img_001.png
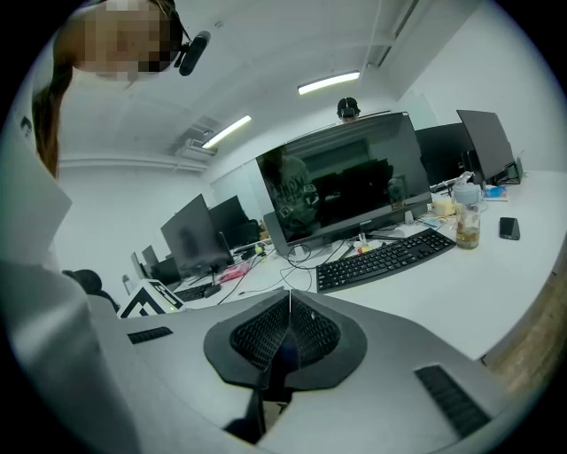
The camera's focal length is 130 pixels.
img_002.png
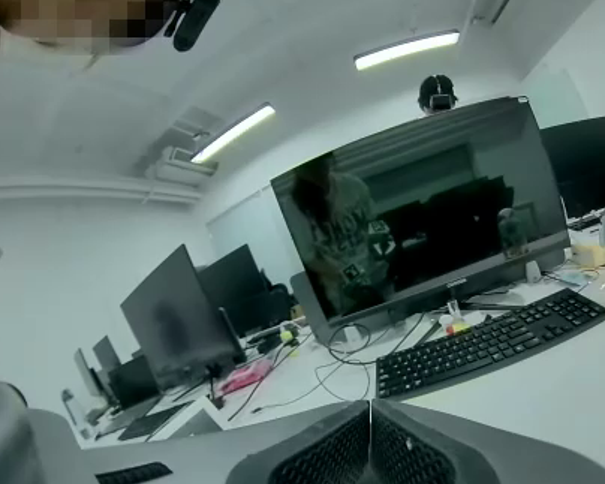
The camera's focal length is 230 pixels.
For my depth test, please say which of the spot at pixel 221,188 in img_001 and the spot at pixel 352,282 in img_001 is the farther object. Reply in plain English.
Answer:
The spot at pixel 221,188 in img_001, by depth.
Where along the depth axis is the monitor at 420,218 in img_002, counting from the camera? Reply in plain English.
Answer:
Close to 42 centimeters.
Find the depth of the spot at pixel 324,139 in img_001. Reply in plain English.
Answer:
Close to 40 centimeters.
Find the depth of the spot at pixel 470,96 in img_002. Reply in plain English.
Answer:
Estimated at 233 centimeters.
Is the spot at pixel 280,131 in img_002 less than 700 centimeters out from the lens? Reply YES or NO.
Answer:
YES
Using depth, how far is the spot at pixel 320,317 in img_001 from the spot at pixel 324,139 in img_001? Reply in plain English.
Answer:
Around 49 centimeters, point to point.
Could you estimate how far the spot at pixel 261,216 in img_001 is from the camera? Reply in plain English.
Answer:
Depth: 323 centimeters.
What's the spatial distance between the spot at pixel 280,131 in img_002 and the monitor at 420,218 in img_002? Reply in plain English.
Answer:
Approximately 333 centimeters.
